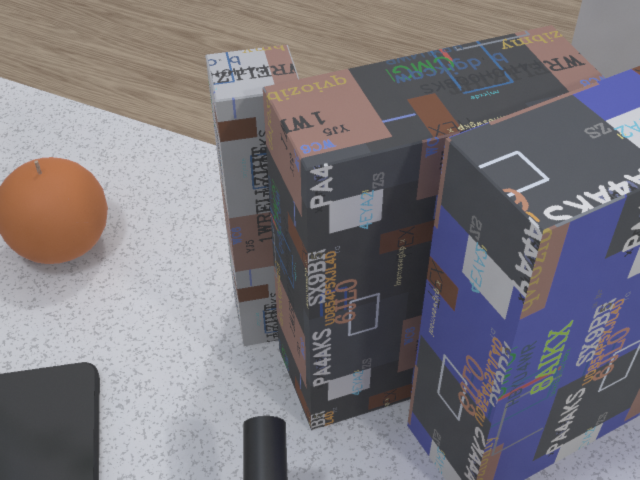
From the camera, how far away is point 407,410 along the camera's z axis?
20.10 inches

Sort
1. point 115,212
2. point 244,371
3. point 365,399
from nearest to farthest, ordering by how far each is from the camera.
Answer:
point 365,399, point 244,371, point 115,212

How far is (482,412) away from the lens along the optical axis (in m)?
0.40

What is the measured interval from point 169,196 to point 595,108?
36.8 cm

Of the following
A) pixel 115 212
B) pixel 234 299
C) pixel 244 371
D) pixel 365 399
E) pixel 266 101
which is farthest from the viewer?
pixel 115 212

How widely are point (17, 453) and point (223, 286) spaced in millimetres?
170

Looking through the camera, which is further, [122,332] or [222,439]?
[122,332]

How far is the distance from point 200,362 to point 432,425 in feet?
0.51

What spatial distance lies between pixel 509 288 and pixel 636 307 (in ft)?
0.30

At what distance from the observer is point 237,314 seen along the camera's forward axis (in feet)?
1.84

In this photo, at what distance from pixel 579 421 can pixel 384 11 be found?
171.8cm

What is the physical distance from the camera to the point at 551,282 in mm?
335

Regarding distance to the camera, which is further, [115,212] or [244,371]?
[115,212]

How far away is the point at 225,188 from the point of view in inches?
17.46

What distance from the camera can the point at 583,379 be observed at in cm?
42.1

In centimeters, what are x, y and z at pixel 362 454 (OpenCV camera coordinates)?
(2.5, 12.5, 49.0)

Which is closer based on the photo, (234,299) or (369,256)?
(369,256)

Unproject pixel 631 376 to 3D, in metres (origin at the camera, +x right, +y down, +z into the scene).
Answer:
(0.168, 0.073, 0.454)

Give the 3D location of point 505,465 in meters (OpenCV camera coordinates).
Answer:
(0.098, 0.119, 0.447)

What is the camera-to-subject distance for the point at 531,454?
0.46 meters

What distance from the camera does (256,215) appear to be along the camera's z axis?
462 mm

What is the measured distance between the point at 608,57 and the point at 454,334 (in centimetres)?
154.4

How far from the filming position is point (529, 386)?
393 mm
